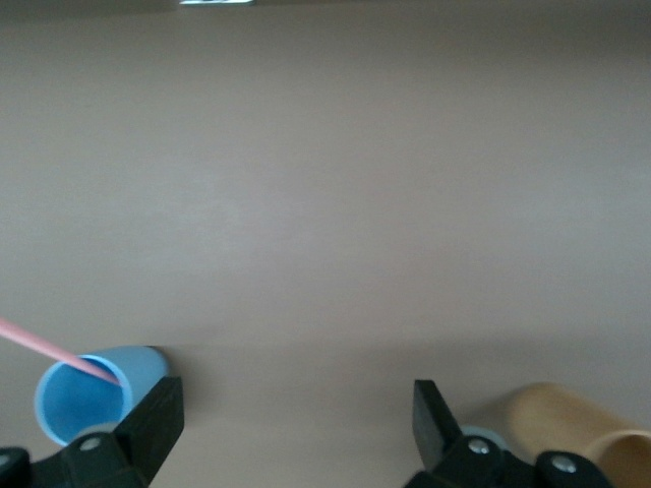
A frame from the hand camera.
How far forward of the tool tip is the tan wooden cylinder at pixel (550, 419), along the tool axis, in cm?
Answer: 18.4 cm.
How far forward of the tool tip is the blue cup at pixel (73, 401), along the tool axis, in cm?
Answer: 17.4 cm.
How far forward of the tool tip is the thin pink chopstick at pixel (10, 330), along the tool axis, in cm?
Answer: 10.8 cm.
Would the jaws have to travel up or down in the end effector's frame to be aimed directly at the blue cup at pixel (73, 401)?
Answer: Down.
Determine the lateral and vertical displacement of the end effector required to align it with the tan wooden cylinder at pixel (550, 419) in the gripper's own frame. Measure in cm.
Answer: 22.0 cm right, 12.4 cm down.
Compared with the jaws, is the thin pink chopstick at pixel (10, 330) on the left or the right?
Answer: Left.
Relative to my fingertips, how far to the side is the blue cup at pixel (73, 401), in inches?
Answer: 8.4 in left.
